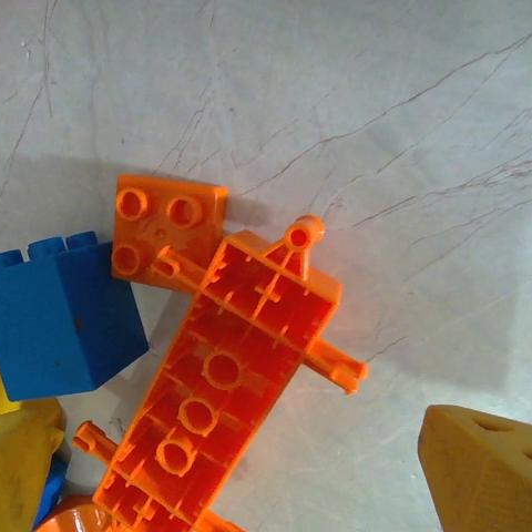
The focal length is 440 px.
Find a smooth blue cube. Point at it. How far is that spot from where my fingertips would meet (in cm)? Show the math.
Where the fingertips would meet: pixel (233, 431), depth ≈ 9.3 cm
Smooth blue cube: pixel (62, 326), depth ≈ 11.7 cm
Ahead = object depth - fingertip depth = 11.7 - 9.3 = 2.4 cm
Right of the fingertips ≈ -4.6 cm
Down from the fingertips ≈ -1.9 cm
Distance = √(ahead² + right² + down²) = √(2.4² + (-4.6)² + (-1.9)²) = 5.5 cm
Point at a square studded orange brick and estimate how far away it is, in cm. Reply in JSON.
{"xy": [161, 213], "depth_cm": 12.3}
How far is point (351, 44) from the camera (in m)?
0.111
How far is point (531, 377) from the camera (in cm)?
11.2
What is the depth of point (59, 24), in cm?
13.5
